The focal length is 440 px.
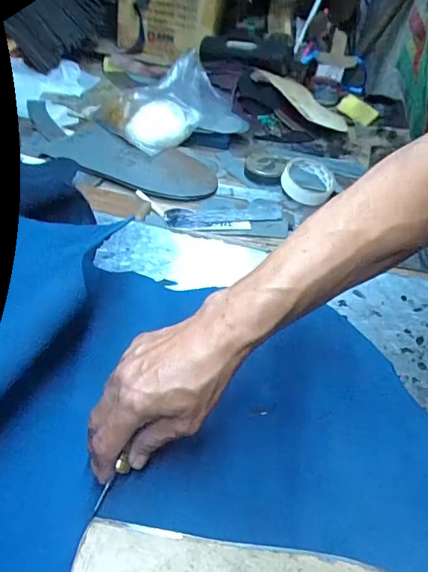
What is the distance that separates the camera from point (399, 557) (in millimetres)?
332

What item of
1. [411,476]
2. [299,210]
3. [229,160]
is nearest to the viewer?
[411,476]

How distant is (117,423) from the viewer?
1.016ft

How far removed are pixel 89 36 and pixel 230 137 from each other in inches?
17.77

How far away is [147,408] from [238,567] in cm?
13.7

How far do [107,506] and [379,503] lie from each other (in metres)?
0.224

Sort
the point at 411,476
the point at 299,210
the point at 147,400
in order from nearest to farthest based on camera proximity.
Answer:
the point at 147,400 → the point at 411,476 → the point at 299,210

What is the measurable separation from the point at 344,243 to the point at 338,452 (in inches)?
7.80

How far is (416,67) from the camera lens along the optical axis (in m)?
1.013

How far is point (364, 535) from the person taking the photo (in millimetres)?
345

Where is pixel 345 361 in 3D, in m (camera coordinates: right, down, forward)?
(0.137, 0.078, 0.454)

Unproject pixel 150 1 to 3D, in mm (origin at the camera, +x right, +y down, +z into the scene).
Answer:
(-146, -659, 1010)

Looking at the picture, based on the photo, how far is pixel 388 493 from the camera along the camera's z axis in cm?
37.1

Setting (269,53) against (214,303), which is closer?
(214,303)

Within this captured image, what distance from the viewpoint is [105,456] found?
0.316 metres

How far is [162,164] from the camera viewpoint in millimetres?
747

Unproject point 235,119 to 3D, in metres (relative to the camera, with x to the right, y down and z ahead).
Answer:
(0.042, -0.327, 0.860)

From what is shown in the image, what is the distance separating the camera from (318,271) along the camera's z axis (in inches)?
12.51

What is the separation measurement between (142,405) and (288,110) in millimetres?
806

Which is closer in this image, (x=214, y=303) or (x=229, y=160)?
(x=214, y=303)

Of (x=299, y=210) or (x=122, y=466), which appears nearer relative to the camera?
(x=122, y=466)

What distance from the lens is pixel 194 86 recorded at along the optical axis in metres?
0.822

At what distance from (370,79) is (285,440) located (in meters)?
1.017
